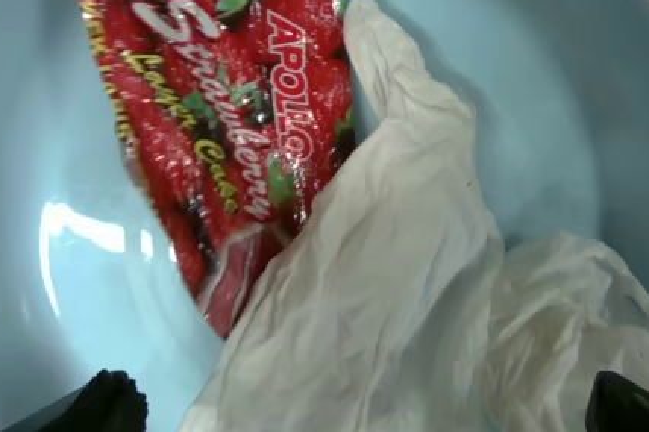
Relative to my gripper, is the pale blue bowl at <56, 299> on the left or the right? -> left
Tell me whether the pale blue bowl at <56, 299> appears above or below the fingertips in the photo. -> above
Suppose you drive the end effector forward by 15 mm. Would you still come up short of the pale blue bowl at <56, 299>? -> yes
